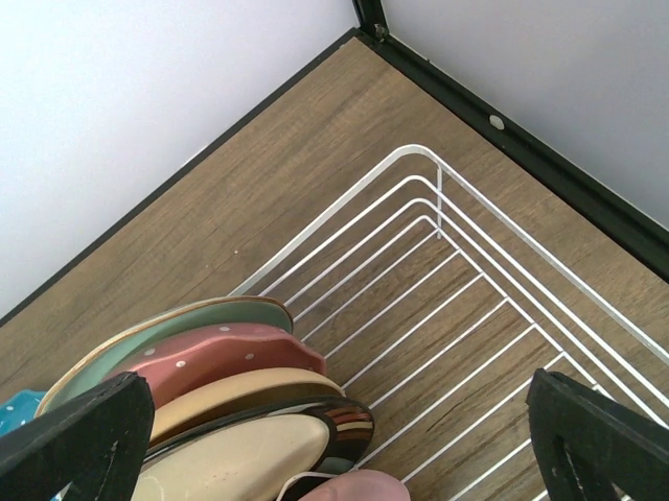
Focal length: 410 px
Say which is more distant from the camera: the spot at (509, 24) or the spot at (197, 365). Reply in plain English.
The more distant is the spot at (509, 24).
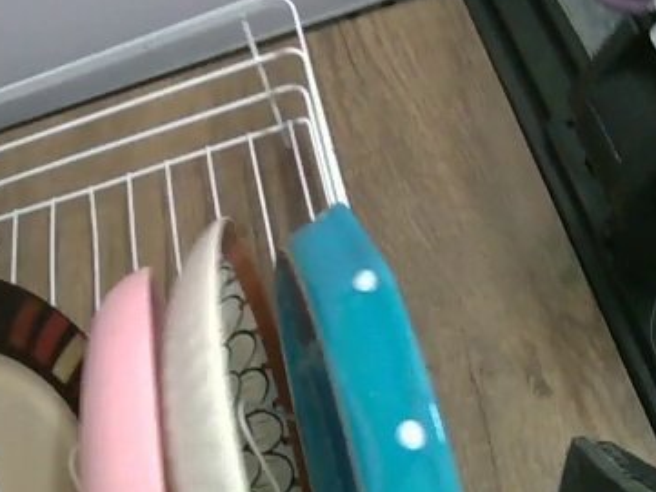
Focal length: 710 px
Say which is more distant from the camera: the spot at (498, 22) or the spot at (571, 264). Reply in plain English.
The more distant is the spot at (498, 22).
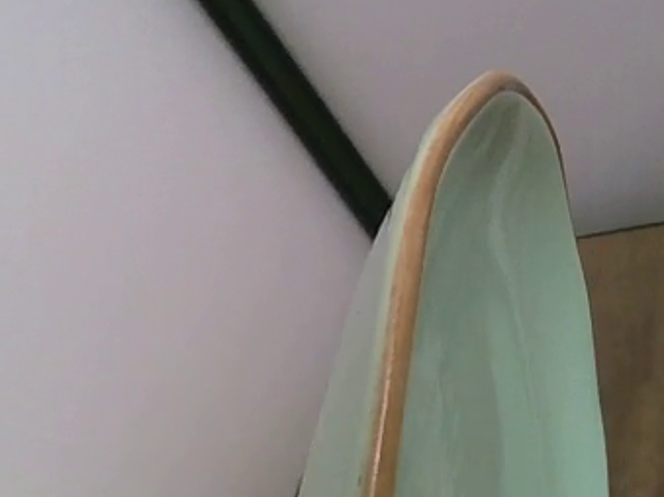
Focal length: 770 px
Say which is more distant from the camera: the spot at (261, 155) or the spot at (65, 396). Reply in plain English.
The more distant is the spot at (261, 155).
